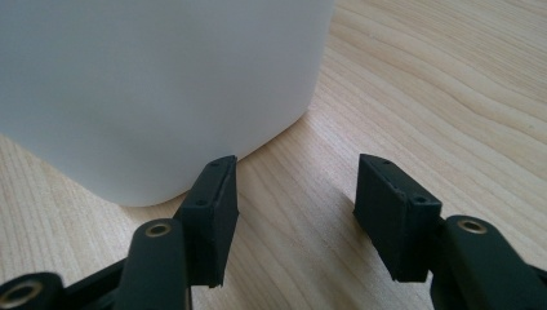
(1) depth from camera for the white tub at (160, 84)
[1] 1.2 inches [2] 2.4 inches
Solution: 2
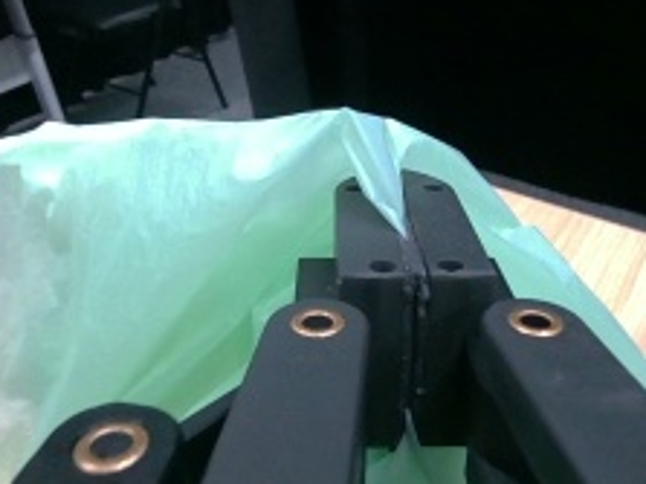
(2) depth from camera for the point at (256, 44)
[1] 102.6 inches [2] 63.8 inches [3] 39.7 inches [4] 165.0 inches
Solution: 2
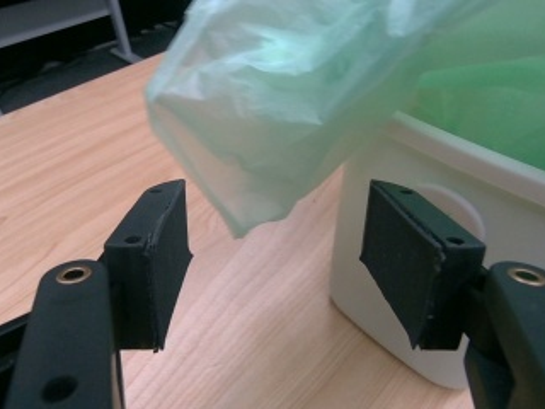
(3) depth from camera for the white plastic bin at (367, 295)
[1] 8.5 inches [2] 13.9 inches
Solution: 1
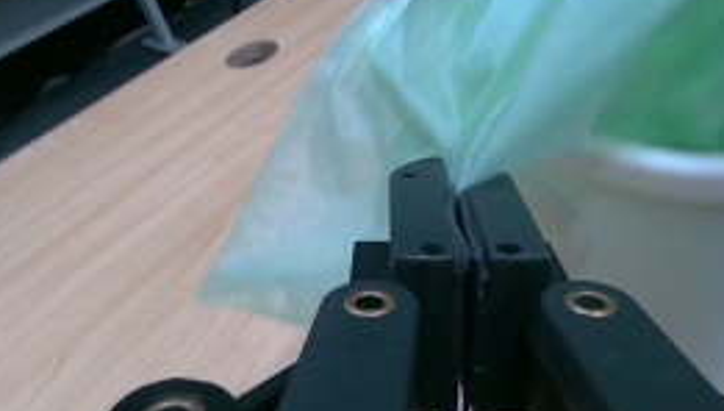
(4) depth from camera for the bag at (669, 6)
[1] 3.8 inches [2] 5.9 inches
Solution: 1
